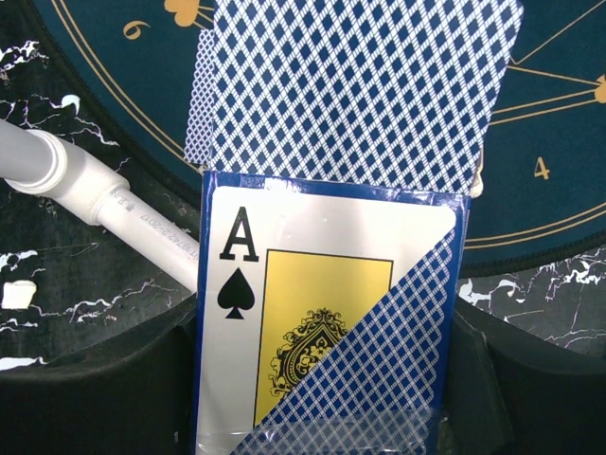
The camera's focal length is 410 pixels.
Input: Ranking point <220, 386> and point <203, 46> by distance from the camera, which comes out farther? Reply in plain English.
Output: Looks like point <203, 46>.
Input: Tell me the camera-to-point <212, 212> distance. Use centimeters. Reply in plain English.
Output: Depth: 9.7 cm.
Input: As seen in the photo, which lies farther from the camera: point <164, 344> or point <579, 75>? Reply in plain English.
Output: Point <579, 75>, it's more distant.
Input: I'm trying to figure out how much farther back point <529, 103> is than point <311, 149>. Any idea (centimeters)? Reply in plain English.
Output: That's about 17.9 cm.
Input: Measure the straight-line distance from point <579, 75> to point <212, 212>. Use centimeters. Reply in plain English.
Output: ~29.4 cm
